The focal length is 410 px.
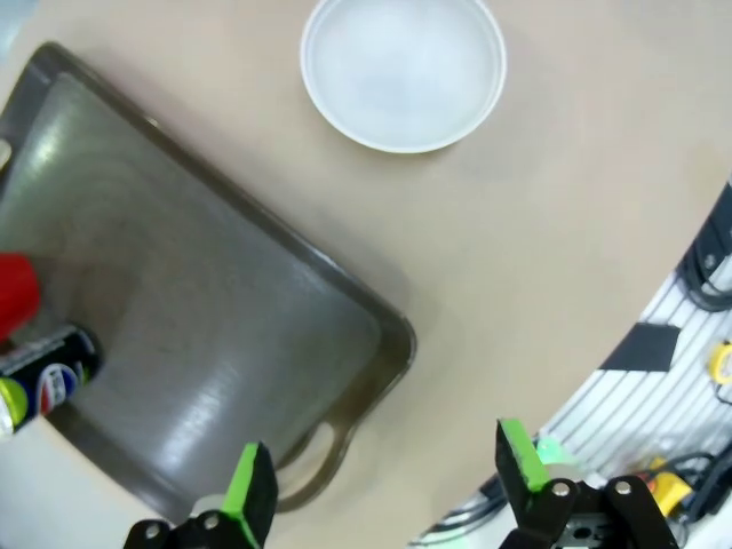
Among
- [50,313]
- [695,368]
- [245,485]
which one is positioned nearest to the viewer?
[245,485]

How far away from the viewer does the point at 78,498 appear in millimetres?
317

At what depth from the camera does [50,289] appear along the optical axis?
267mm

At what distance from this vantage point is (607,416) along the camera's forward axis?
0.475 metres

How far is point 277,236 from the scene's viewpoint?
26.4cm

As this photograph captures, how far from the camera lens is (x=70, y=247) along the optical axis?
0.260 m

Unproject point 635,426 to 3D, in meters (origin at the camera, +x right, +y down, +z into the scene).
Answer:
(0.400, 0.205, 0.478)

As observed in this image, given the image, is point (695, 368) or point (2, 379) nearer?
point (2, 379)

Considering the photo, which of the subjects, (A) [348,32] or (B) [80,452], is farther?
(B) [80,452]

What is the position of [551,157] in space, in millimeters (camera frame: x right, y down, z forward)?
(144, -93, 275)

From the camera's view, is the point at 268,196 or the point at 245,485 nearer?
the point at 245,485

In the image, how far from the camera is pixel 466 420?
1.017 feet

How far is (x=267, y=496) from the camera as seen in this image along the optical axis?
110mm

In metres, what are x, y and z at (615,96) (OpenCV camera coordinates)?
(0.210, -0.152, 0.267)

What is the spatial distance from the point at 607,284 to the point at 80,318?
0.419 metres

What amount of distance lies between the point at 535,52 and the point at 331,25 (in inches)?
6.20

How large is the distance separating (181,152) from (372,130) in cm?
13.0

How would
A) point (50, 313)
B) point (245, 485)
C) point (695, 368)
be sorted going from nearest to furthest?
point (245, 485) < point (50, 313) < point (695, 368)

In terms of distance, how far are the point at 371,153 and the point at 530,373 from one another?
207 mm

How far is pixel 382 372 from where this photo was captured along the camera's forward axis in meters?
0.288

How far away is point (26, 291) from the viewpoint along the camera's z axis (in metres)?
0.263

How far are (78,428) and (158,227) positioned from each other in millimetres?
198

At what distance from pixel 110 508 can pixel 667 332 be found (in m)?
0.663
